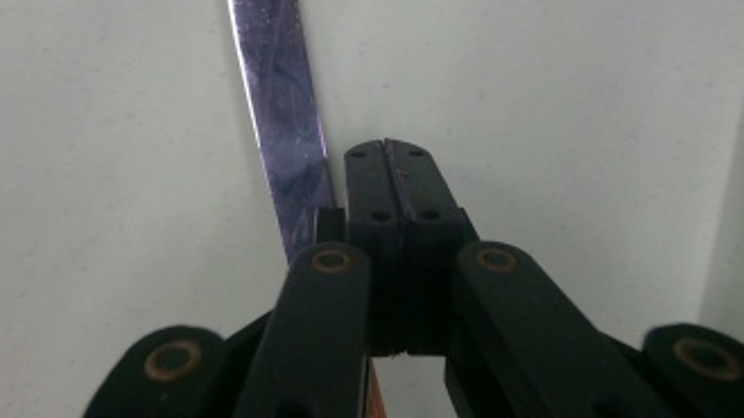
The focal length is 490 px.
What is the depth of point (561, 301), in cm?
6.3
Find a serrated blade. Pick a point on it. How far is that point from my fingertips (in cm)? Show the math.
Where the fingertips would meet: at (385, 179), depth ≈ 11.4 cm
Serrated blade: at (272, 55), depth ≈ 9.8 cm
Ahead = object depth - fingertip depth = 9.8 - 11.4 = -1.6 cm
Right of the fingertips ≈ -2.4 cm
Down from the fingertips ≈ -2.6 cm
Total distance = √(ahead² + right² + down²) = √((-1.6)² + (-2.4)² + (-2.6)²) = 3.9 cm
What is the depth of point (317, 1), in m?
0.12
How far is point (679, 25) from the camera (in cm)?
13.2
